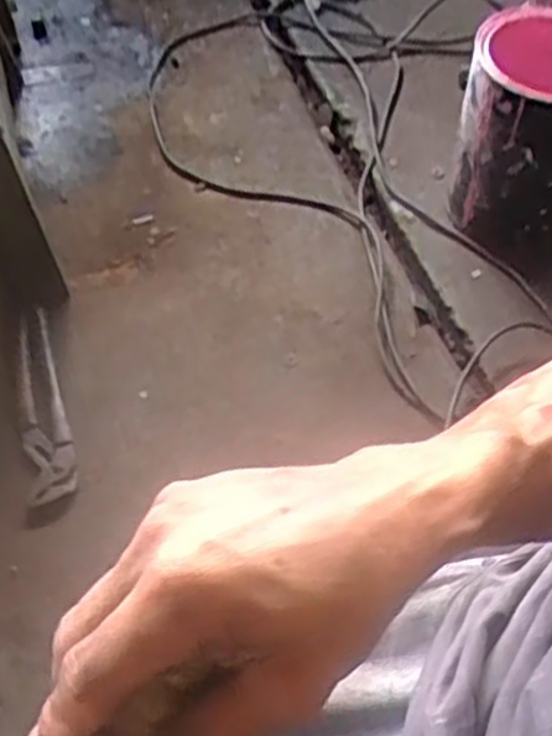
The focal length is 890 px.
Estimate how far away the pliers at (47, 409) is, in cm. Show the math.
Edge pixels: (33, 307), (53, 505)
True span across the line of sight ≈ 20.0 cm
Span in the image = √((53 − 33)² + (505 − 307)²) = 199 px
Distance = focal length × true span ÷ span in the image = 890 × 20.0 ÷ 199 = 89.4 cm
